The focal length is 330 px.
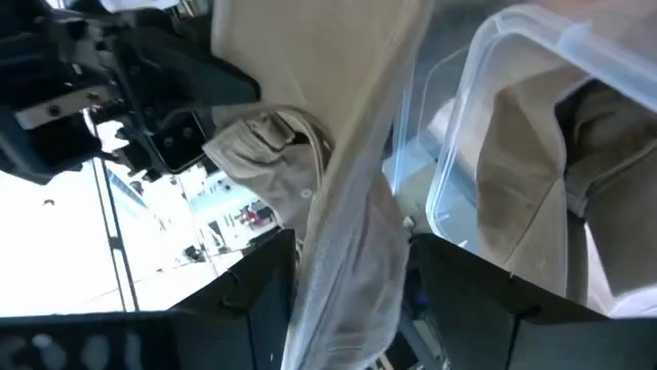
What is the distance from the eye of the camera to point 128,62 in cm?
18.1

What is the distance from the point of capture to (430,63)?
0.345m

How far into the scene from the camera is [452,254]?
0.087 meters

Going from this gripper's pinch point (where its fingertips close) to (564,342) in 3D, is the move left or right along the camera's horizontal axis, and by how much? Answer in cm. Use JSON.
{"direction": "right", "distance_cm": 2.5}

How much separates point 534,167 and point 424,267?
0.497ft

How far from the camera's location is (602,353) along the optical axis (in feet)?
0.144

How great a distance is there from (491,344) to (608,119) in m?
0.233

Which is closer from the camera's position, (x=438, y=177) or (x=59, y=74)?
(x=59, y=74)

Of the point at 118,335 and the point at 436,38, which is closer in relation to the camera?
the point at 118,335

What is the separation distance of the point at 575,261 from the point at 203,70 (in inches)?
9.62

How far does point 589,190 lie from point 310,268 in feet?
0.777

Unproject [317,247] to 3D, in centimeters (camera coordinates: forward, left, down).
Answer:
(9.6, 0.4, 1.7)

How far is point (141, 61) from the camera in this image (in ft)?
0.607

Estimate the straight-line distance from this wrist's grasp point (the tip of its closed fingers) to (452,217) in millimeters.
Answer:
349

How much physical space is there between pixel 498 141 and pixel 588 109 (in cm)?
6.7

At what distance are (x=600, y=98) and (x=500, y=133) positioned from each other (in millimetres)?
70

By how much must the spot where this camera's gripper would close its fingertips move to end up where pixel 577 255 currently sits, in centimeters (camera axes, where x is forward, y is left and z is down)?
(9.2, -14.0, 2.2)

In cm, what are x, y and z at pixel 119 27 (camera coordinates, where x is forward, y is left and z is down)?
(17.6, 11.4, -8.6)

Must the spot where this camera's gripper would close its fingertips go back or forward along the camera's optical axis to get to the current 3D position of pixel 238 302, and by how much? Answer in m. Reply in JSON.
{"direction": "back", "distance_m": 0.048}

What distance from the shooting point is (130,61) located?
0.182 m

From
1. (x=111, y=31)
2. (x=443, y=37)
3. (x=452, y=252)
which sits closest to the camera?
(x=452, y=252)

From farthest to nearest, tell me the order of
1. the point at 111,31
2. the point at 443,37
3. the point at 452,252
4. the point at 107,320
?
1. the point at 443,37
2. the point at 111,31
3. the point at 452,252
4. the point at 107,320

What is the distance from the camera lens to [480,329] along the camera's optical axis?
2.80 inches

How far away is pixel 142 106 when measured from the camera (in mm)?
193

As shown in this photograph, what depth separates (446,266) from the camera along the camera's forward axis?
8.5 cm

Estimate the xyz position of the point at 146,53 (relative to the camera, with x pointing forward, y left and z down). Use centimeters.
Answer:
(18.3, 10.3, -7.5)
